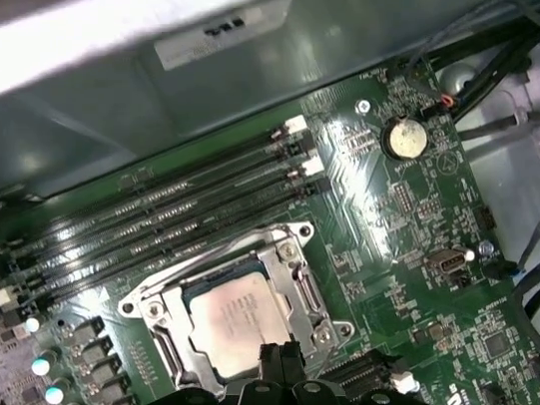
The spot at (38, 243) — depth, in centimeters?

Around 18.2 centimeters.

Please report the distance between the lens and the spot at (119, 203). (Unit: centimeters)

Around 18.8 centimeters.

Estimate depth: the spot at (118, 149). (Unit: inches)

Around 6.1 inches.

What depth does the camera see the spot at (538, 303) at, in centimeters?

Around 22.4 centimeters.

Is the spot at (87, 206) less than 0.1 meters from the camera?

No.

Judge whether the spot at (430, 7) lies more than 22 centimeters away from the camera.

No.

